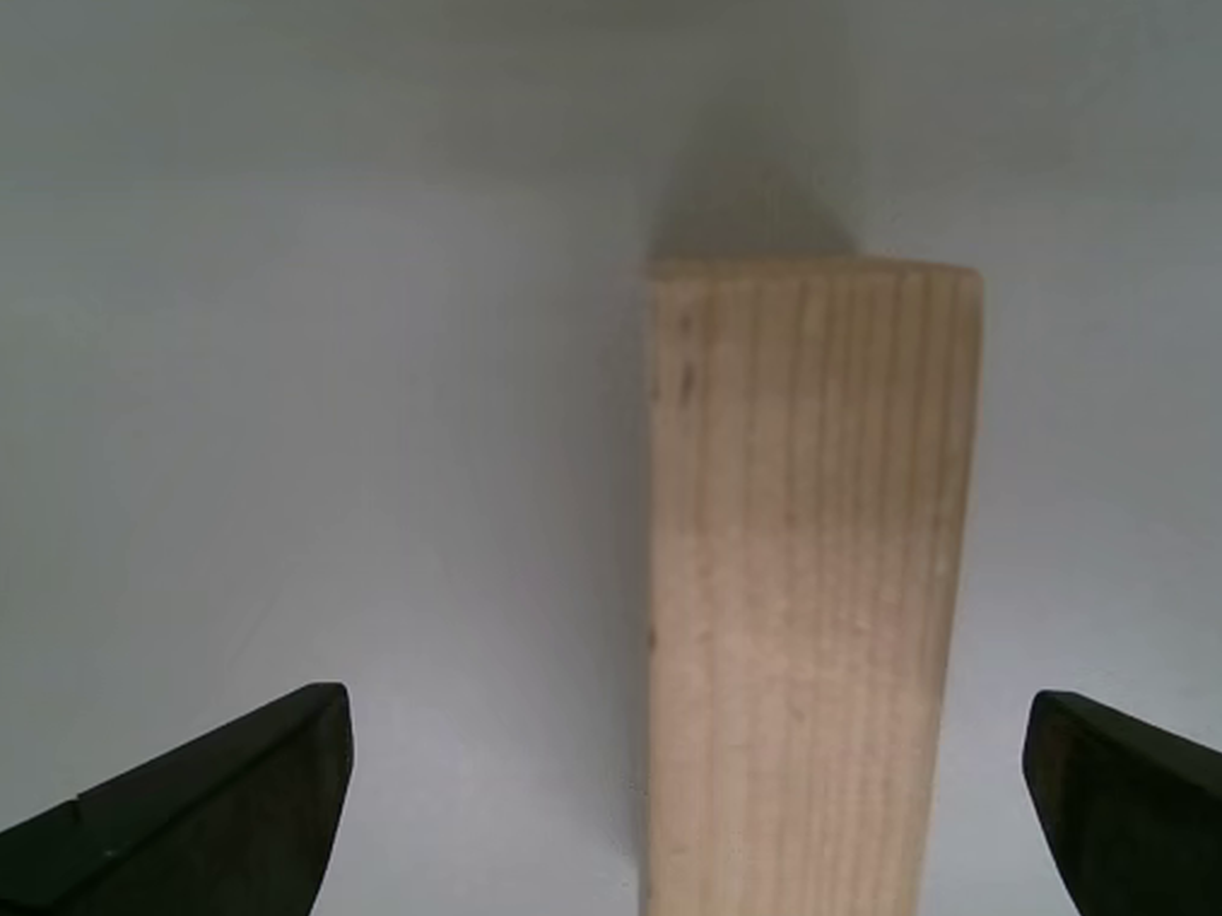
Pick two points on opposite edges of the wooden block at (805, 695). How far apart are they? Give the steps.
True size ≈ 3.3 cm
Endpoints: (652, 694), (941, 697)
Size in the image = √((941 − 652)² + (697 − 694)²) = 289 px
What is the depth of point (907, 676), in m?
0.106
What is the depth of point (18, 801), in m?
0.196
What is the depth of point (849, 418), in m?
0.098
